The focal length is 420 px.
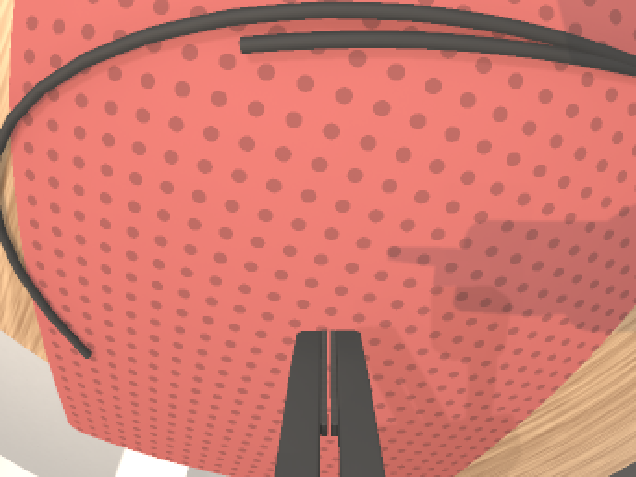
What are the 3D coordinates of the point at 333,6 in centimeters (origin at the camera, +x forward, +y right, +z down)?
(10.7, 0.4, -6.7)

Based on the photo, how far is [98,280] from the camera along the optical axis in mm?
178

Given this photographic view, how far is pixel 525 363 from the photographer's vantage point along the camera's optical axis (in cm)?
20.3

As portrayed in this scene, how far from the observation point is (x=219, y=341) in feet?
0.647

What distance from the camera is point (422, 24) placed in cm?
11.3

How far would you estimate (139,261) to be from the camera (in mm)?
170

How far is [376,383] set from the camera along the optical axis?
21.2cm

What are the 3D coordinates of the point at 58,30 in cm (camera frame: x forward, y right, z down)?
(11.4, -9.1, -7.2)

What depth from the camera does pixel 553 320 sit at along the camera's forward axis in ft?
0.603

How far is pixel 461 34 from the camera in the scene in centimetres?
11.4

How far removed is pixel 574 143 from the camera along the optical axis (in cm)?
13.1
